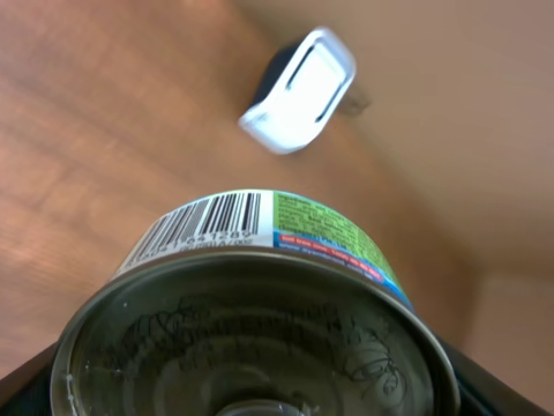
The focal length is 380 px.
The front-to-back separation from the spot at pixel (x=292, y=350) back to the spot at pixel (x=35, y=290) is 0.251 m.
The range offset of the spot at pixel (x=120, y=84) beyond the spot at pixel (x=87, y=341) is 0.310 m.
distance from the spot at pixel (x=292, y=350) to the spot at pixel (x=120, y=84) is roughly 0.382 m
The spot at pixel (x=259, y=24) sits 0.506 m from the camera.
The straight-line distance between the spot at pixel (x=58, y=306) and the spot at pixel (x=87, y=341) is 0.324 m.
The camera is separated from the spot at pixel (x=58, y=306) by 0.339 m.
